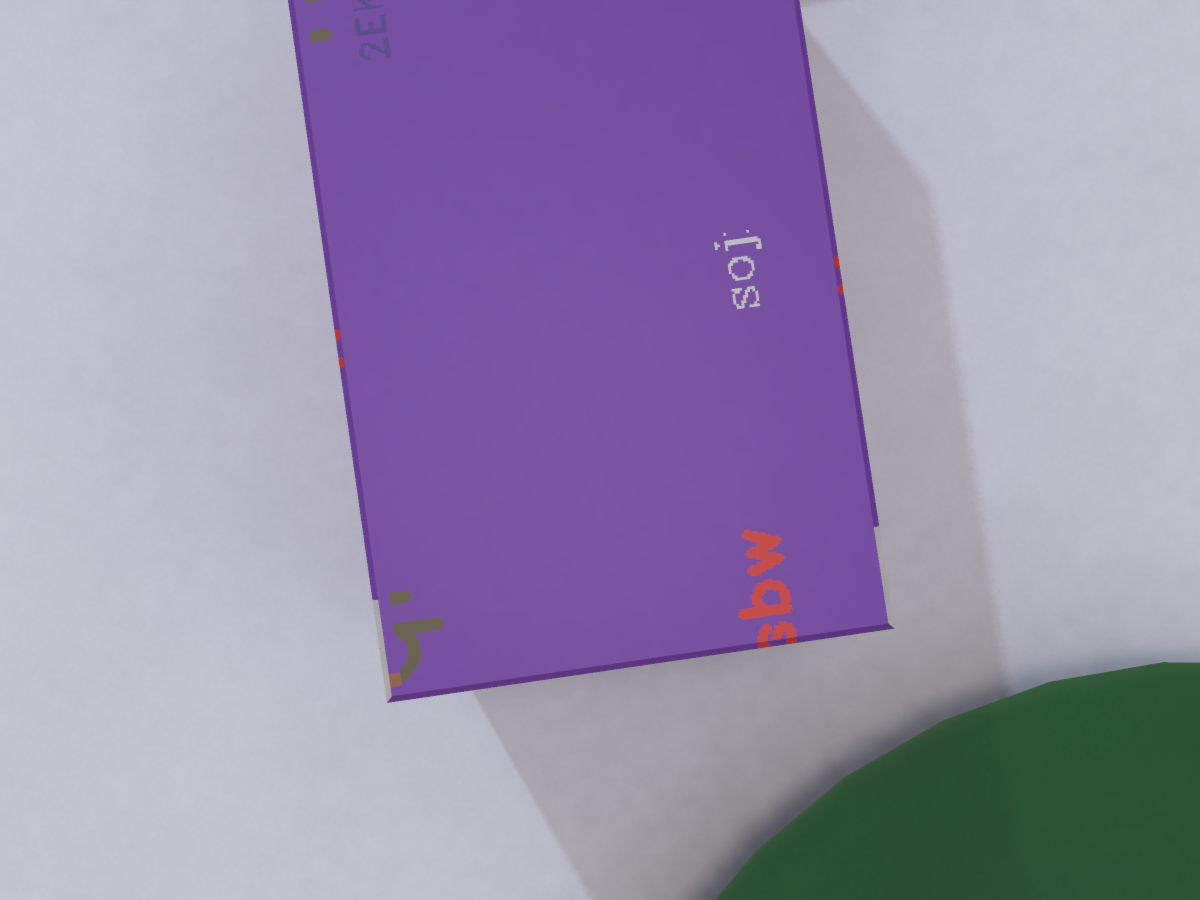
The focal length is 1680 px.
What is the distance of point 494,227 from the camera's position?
0.203 m

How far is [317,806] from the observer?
0.920 feet

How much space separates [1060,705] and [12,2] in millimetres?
208

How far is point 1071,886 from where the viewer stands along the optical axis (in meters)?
0.272

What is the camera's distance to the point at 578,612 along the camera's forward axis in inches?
7.92

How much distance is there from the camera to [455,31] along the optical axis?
204 mm

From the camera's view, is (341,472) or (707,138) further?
(341,472)

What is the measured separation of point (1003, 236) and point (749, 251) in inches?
3.79

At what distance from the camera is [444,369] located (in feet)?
0.663

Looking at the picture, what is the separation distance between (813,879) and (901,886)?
0.051 feet

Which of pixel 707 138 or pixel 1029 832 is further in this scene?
pixel 1029 832

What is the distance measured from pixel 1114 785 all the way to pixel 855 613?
9.0 centimetres

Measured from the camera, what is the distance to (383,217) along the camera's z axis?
0.665 feet

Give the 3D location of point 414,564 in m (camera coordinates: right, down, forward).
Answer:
(-0.022, 0.014, 0.201)

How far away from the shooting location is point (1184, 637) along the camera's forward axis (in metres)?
0.281

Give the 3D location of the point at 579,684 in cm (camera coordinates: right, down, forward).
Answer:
(-0.3, 3.9, 28.1)

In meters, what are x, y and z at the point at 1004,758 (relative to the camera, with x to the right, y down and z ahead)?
(0.063, 0.048, 0.263)

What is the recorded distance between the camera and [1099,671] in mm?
281

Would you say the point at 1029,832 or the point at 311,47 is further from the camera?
the point at 1029,832

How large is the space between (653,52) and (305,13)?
0.043 metres
